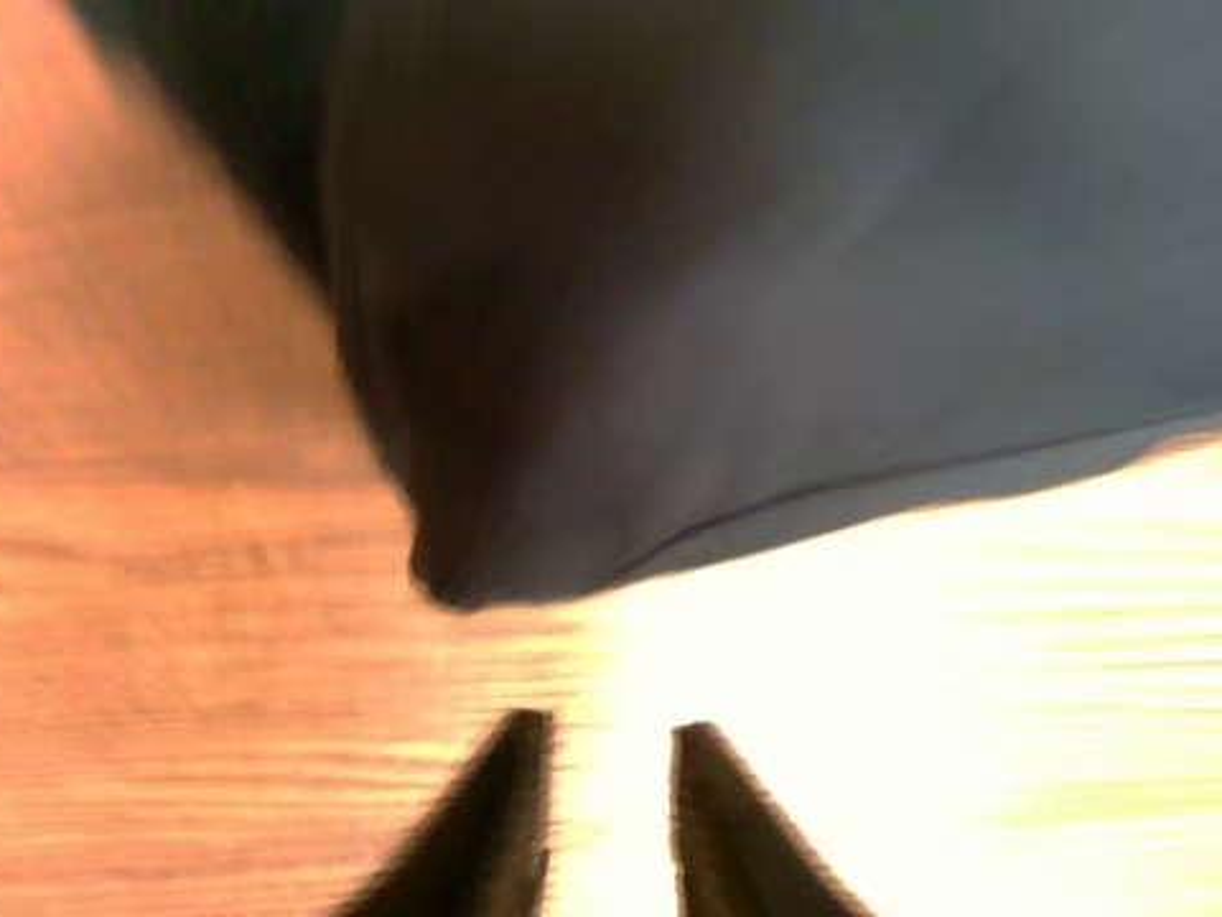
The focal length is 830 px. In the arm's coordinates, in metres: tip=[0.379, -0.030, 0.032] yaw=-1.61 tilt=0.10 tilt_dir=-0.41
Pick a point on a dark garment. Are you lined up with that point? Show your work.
Dark garment: at (798, 266)
Spot straight below the gripper: (601, 591)
Gap right in the image ~ 0.027 m
Gap up in the image ~ 0.050 m
Image right, in the arm's axes = (cos(yaw), sin(yaw)) = (cos(-1.61), sin(-1.61)) = (-0.039, -0.999)
Image up, in the arm's axes = (-sin(yaw), cos(yaw)) = (0.999, -0.039)
Move = gap right * image right + gap up * image up = 0.027 * (-0.039, -0.999) + 0.050 * (0.999, -0.039) = (0.049, -0.029) m
Target = tip + move = (0.379, -0.030) + (0.049, -0.029) = (0.428, -0.059) m
Length of the move = sqrt(0.049**2 + (-0.029)**2) = 0.057 m
Lined up (within 0.02 m)? 0.057 >= 0.02, so no
